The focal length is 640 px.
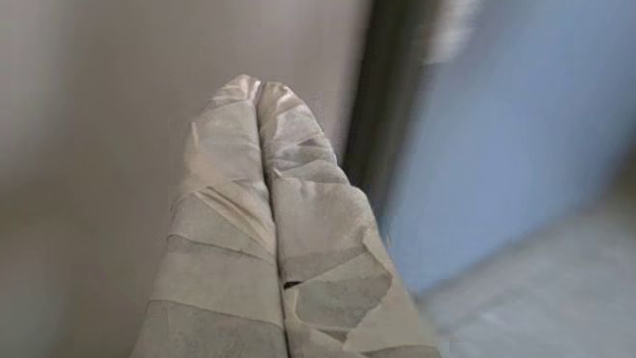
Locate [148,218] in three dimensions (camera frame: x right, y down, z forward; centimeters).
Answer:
(-20.4, 4.7, 74.0)

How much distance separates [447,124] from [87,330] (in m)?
0.534

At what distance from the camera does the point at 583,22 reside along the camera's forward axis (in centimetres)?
84.4

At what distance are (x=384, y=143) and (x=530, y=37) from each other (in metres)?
0.208

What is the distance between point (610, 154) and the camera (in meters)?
1.254

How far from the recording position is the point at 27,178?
1.913 ft

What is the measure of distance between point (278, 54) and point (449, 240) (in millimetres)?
539

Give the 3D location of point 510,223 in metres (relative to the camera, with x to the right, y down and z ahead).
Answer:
(0.321, 0.074, 1.203)

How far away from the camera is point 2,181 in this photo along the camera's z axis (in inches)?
22.28

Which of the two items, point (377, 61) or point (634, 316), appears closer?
point (377, 61)

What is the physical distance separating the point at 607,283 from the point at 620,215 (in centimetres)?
17.9

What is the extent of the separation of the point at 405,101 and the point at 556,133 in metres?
0.363

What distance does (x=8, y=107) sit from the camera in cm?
51.6

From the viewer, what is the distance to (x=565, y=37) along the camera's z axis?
0.843 m

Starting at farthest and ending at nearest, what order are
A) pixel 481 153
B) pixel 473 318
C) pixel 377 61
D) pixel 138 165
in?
pixel 473 318, pixel 481 153, pixel 377 61, pixel 138 165

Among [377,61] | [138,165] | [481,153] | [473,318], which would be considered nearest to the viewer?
[138,165]

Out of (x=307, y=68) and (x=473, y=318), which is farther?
(x=473, y=318)

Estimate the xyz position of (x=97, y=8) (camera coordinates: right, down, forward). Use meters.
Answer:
(-0.185, -0.143, 0.505)

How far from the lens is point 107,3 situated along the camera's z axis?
50.8 cm

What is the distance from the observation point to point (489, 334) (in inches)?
47.31

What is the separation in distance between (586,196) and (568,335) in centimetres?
27.8

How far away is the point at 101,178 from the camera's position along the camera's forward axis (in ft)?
2.114
